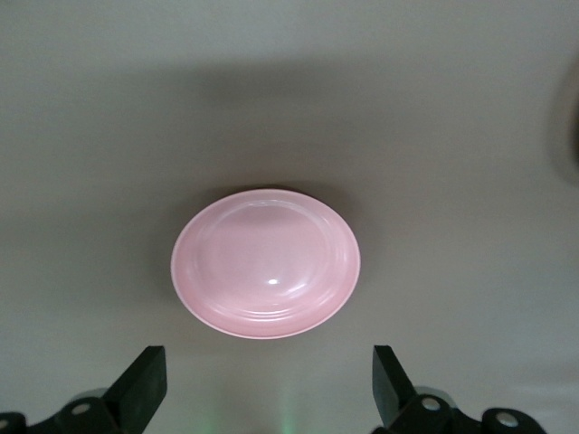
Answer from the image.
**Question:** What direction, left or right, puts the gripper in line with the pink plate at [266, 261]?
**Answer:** Left.

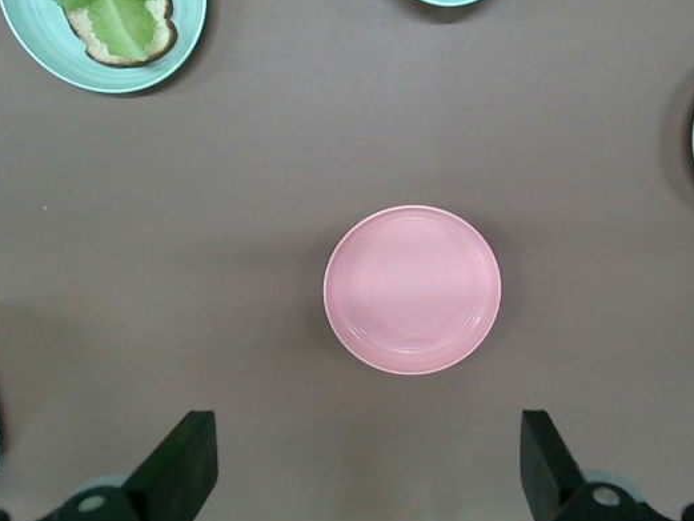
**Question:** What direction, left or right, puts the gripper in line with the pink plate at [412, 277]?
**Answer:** Right.

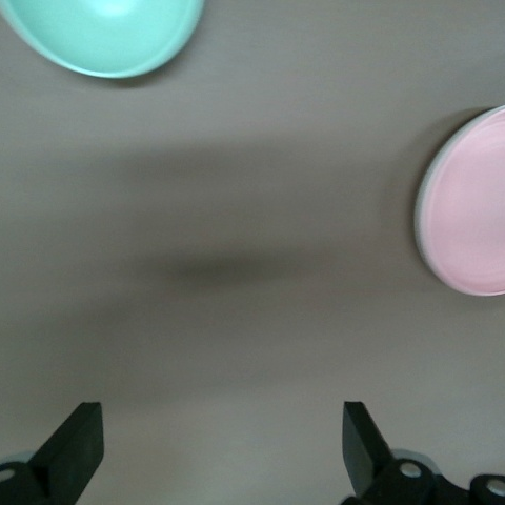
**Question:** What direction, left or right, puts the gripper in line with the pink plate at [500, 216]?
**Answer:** Right.

